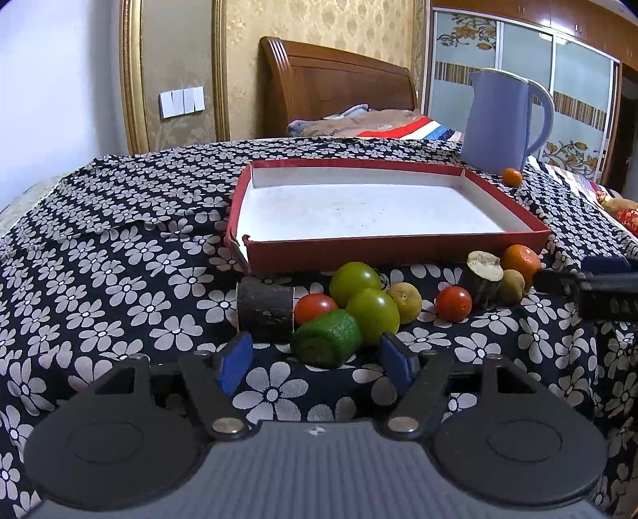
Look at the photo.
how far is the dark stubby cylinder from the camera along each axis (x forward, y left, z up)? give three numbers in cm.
[16.8, 2.9, -2.4]
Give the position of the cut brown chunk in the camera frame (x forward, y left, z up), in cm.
[19.9, -12.5, -0.7]
